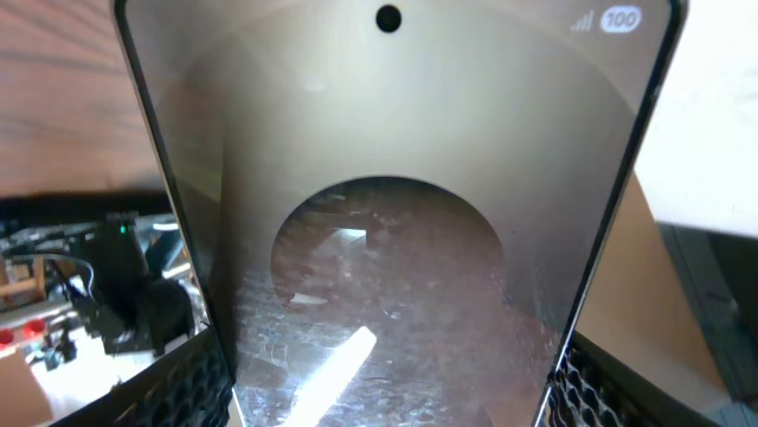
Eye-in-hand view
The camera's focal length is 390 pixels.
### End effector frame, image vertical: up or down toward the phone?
up

